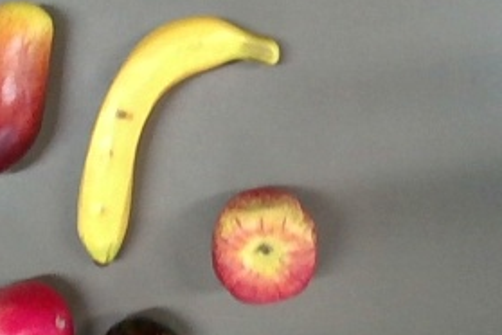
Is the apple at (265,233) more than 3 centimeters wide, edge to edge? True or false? true
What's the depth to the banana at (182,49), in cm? about 45.5 centimeters
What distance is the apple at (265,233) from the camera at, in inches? about 16.8 inches
